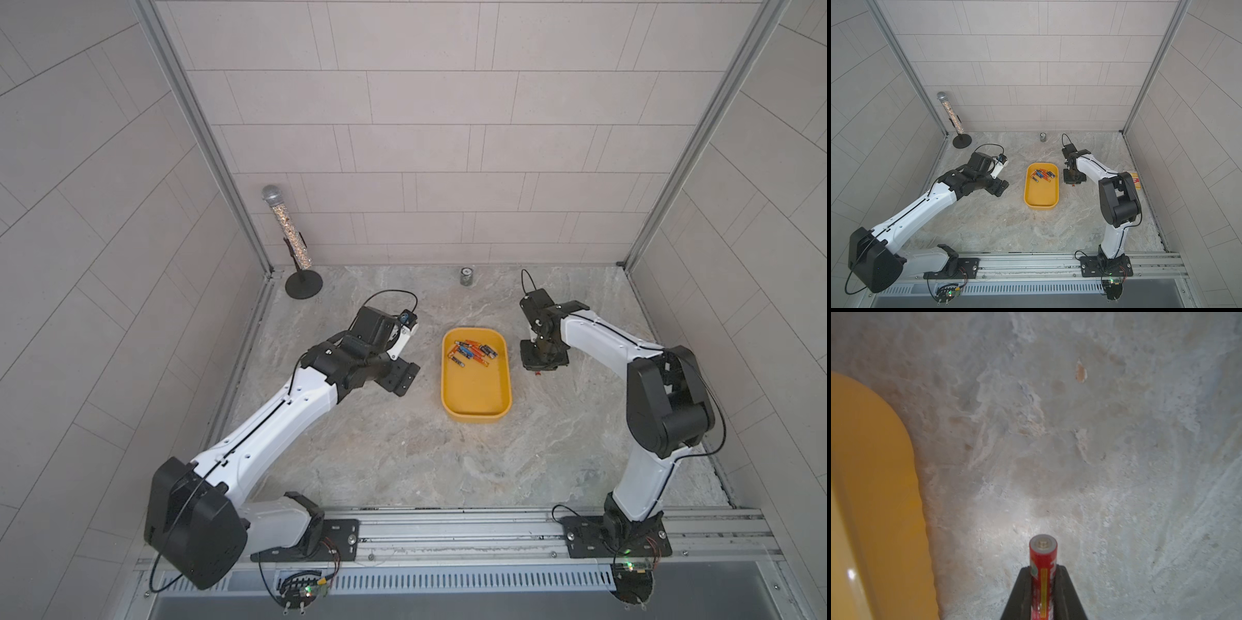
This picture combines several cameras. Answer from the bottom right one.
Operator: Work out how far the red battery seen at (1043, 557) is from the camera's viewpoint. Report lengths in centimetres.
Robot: That's 8.0 centimetres.
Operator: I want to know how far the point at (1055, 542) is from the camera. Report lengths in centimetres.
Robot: It's roughly 8.5 centimetres from the lens.
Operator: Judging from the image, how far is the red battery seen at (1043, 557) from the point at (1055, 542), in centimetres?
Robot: ~0.9 centimetres
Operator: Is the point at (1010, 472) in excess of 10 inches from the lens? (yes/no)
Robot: No.
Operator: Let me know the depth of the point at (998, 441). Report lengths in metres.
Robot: Looks like 0.123 metres.
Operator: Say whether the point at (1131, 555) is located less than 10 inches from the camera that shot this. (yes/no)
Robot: Yes.
